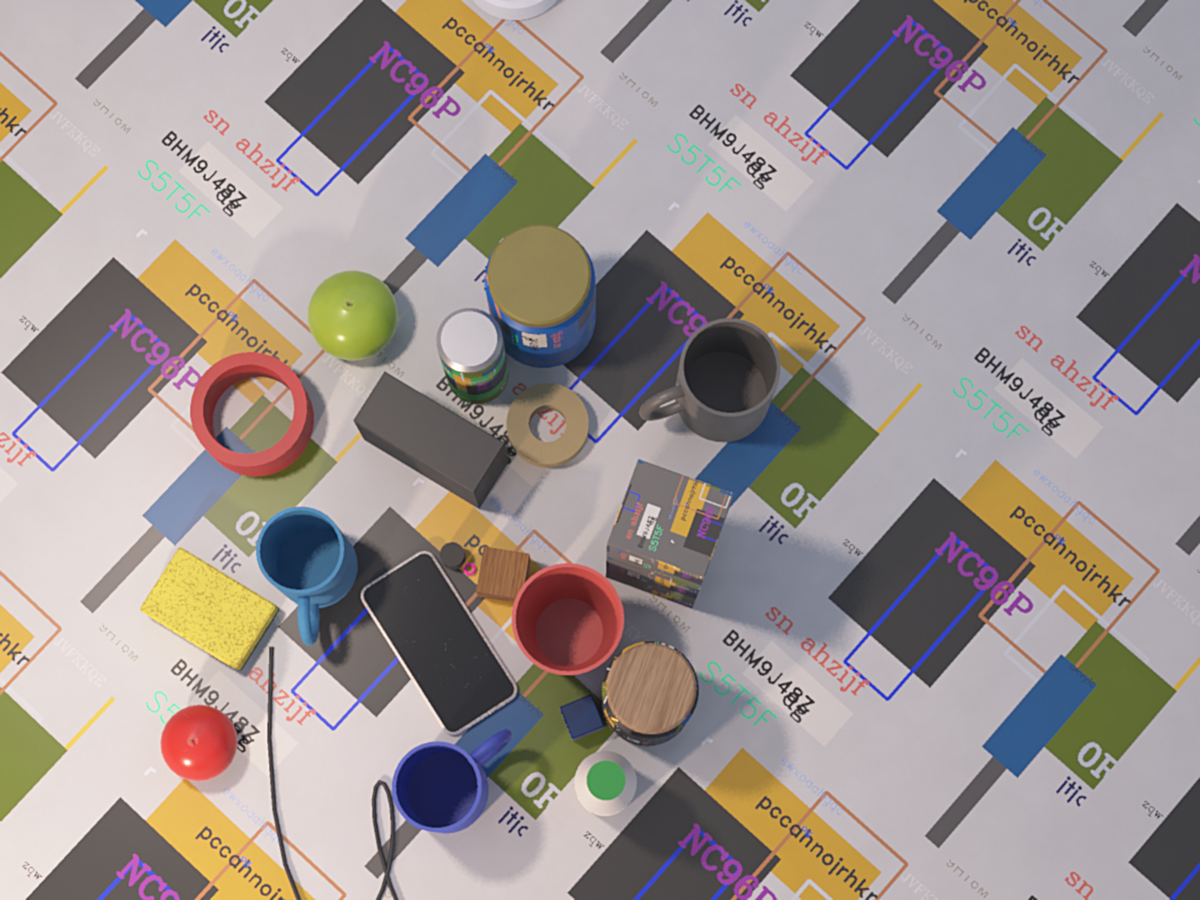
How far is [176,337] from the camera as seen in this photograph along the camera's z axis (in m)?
1.878

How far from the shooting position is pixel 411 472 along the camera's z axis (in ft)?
6.092

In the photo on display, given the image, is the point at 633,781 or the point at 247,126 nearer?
the point at 633,781

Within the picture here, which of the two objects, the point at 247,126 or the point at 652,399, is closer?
the point at 652,399

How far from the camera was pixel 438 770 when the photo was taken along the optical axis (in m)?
1.807

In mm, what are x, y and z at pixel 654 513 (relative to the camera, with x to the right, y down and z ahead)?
(41, 48, 1644)

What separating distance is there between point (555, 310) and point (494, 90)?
28.6 cm

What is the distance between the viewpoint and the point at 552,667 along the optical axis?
5.718ft

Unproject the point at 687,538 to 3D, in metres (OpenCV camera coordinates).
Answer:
(0.066, 0.067, 1.641)

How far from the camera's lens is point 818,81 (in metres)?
1.922

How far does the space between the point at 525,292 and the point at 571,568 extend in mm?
223

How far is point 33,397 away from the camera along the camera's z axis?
73.55 inches

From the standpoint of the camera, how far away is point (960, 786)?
1809 mm

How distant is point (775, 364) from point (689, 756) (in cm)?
33.4

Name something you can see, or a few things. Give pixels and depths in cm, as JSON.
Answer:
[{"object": "mug", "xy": [444, 784], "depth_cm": 180.5}, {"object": "cap", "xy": [452, 555], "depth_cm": 182.2}]

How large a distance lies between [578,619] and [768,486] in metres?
0.198

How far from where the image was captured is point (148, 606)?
5.932ft
